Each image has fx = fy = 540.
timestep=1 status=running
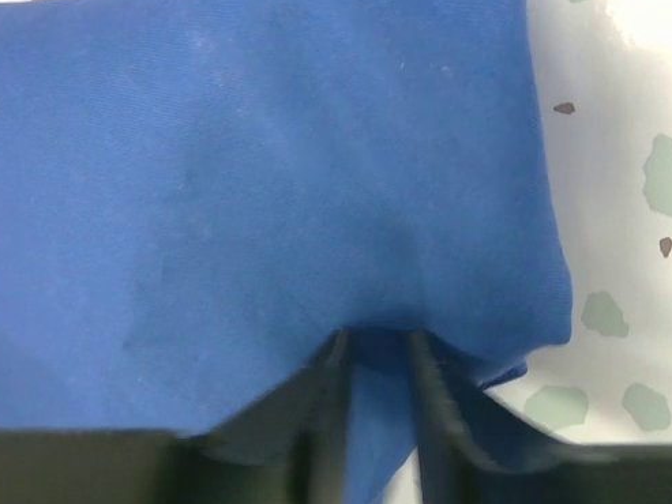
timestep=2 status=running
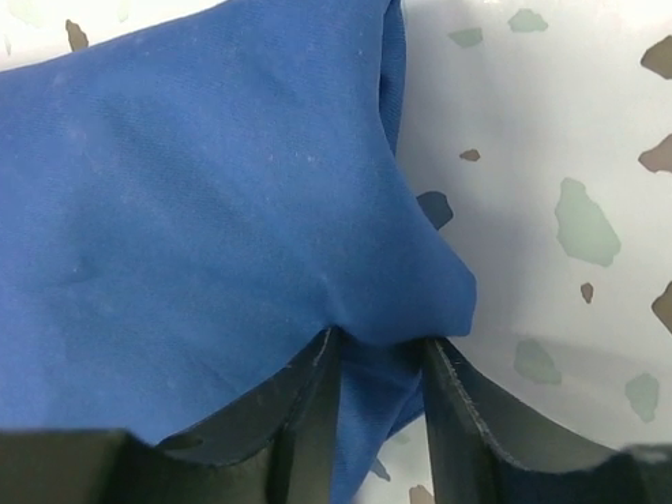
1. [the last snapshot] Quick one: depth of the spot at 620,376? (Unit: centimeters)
12.9
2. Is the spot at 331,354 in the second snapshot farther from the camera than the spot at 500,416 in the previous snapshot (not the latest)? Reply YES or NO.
YES.
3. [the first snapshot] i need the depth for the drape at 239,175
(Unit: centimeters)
13.4
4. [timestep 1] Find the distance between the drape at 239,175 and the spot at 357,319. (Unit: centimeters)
4.7
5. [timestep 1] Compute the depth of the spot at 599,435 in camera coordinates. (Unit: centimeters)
15.5
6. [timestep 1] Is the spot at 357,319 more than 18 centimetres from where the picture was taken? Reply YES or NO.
NO.
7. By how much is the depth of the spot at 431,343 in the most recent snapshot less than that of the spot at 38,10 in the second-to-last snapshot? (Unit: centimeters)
3.1
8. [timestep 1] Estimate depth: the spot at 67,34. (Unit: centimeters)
14.7
